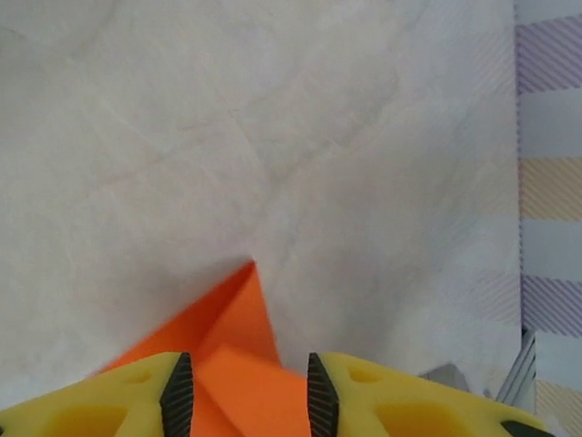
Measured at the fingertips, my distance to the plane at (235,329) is 12 cm.
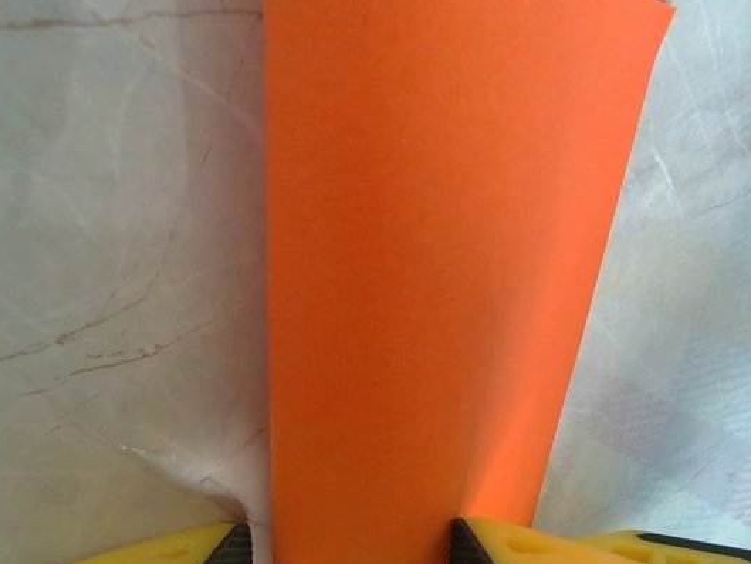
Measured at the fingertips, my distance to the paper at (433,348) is 4 cm.
